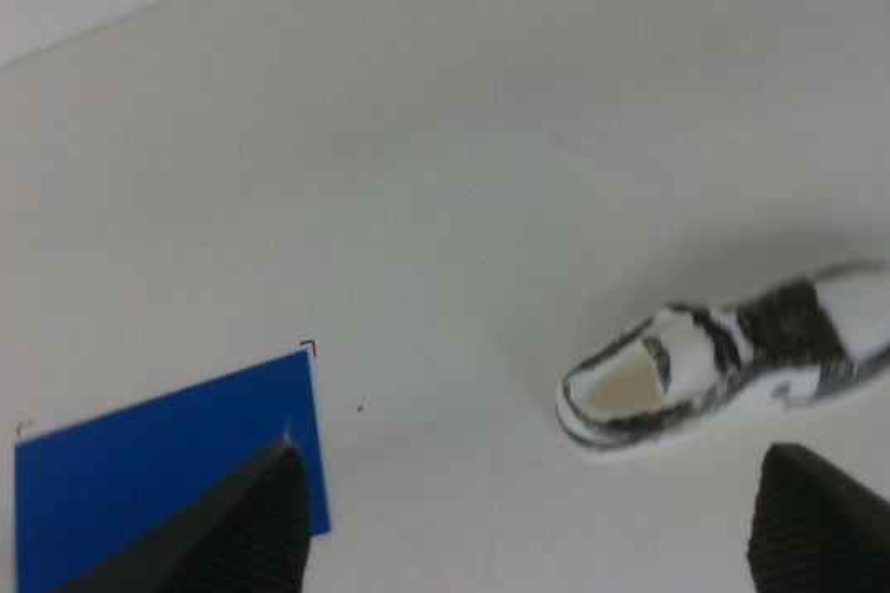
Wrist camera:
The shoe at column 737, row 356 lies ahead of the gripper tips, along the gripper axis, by 0.160 metres.
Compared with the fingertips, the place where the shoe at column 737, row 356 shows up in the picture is higher.
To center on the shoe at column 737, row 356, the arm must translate right.
